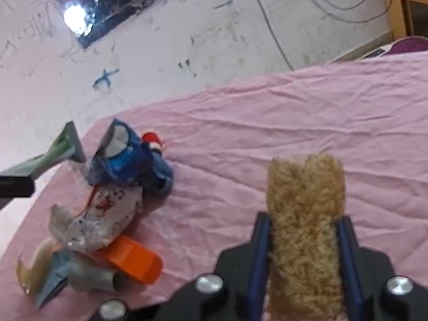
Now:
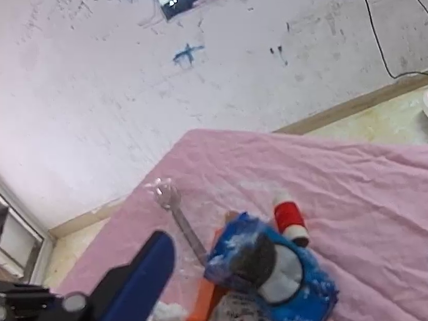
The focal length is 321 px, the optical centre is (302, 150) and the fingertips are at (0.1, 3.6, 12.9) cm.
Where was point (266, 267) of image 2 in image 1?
[108, 139]
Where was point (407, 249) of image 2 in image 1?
[226, 139]
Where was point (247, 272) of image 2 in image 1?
[100, 148]
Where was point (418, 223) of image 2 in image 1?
[236, 122]
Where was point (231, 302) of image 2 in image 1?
[101, 190]
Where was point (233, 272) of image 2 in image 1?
[94, 157]
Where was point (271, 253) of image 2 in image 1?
[112, 130]
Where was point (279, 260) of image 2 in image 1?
[115, 132]
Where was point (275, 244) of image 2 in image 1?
[116, 125]
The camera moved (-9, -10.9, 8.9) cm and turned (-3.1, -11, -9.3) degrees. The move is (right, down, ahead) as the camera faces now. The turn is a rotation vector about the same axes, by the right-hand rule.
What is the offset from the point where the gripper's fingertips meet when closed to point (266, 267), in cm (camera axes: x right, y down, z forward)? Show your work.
Match in image 1: (108, 139)
Lens distortion: too large to triangulate
Estimated depth ≈ 16.6 cm
Right of the camera ≈ -2.0 cm
Down from the camera ≈ 6.4 cm
From the fingertips = (right, down, depth) − fingertips = (-2.0, 6.4, 16.6) − (0.1, 3.6, 12.9) = (-2.1, 2.8, 3.7) cm
Between the fingers? no
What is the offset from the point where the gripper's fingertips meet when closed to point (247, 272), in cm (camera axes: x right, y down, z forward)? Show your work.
Match in image 1: (100, 148)
Lens distortion: too large to triangulate
Estimated depth ≈ 17.3 cm
Right of the camera ≈ -3.2 cm
Down from the camera ≈ 7.0 cm
From the fingertips = (right, down, depth) − fingertips = (-3.2, 7.0, 17.3) − (0.1, 3.6, 12.9) = (-3.3, 3.4, 4.4) cm
Between the fingers? no
